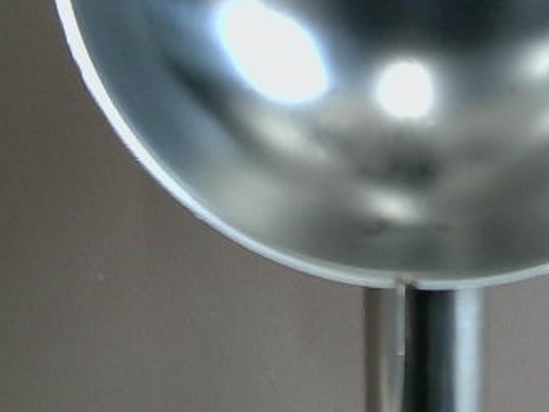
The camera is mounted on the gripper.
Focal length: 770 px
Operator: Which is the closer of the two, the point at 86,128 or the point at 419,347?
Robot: Closer: the point at 419,347
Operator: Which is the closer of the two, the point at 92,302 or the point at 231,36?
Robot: Closer: the point at 231,36
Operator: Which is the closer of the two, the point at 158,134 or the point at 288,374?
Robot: Closer: the point at 158,134
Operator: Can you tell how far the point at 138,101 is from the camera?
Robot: Estimated at 13.0 cm.
